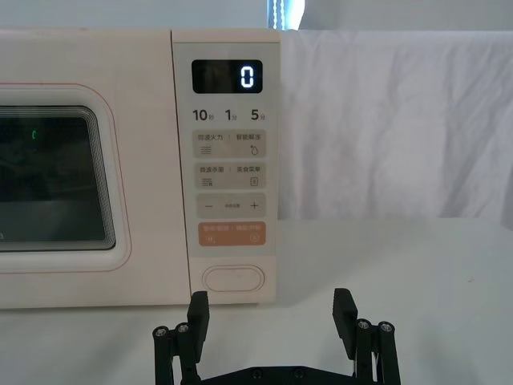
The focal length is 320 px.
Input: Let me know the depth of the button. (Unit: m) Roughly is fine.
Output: 0.29
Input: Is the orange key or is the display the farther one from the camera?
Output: orange key
